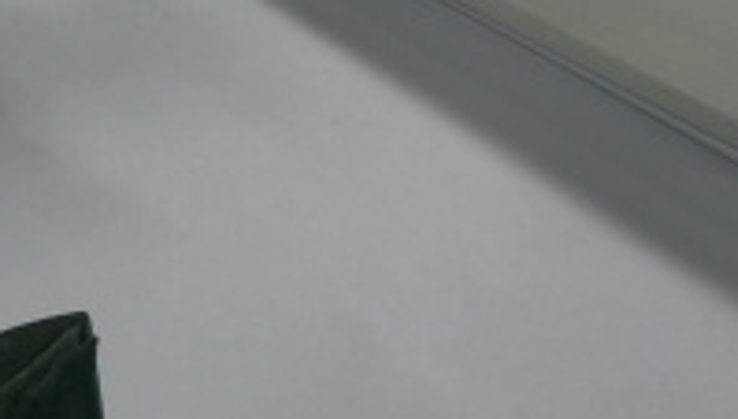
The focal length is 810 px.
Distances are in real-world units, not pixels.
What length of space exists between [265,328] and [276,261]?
0.024 meters

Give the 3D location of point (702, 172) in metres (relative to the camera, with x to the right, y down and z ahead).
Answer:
(0.102, -0.011, 0.242)

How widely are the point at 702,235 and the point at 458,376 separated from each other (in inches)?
3.31

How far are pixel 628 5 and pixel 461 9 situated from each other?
6.3 centimetres

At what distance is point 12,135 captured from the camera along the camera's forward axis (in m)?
0.292

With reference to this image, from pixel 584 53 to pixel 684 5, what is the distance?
0.133 feet

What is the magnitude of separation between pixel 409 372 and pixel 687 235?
0.091m

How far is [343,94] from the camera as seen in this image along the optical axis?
0.288 meters

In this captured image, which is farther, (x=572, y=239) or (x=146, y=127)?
(x=146, y=127)

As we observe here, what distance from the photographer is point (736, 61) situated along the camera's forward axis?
0.251m

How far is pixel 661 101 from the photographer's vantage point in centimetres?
25.0

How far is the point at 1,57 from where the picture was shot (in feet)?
1.069

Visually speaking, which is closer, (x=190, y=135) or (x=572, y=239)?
(x=572, y=239)

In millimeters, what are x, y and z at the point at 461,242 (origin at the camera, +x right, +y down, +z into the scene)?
(28, 10, 235)

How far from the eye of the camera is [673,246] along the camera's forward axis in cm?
22.4

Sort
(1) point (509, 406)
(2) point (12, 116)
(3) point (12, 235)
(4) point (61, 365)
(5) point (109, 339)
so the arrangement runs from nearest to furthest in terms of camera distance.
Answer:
(4) point (61, 365) < (1) point (509, 406) < (5) point (109, 339) < (3) point (12, 235) < (2) point (12, 116)

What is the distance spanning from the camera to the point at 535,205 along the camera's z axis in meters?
0.241

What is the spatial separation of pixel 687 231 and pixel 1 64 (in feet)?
0.841

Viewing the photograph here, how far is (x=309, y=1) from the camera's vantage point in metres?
0.330

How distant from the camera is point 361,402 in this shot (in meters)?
0.202

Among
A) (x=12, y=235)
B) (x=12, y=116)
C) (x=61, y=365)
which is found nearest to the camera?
(x=61, y=365)

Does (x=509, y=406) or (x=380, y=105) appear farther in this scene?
(x=380, y=105)

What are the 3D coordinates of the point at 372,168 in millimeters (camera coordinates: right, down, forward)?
(2, -12, 261)
